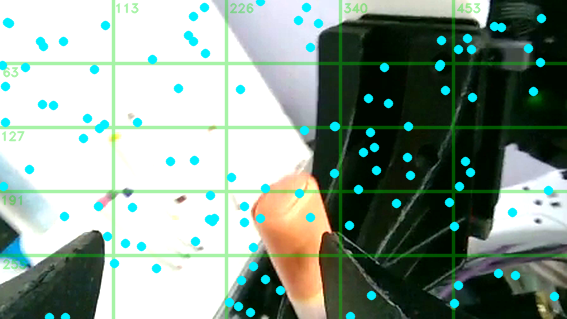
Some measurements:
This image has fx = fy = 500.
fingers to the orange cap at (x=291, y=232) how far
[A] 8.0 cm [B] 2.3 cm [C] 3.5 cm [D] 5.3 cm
B
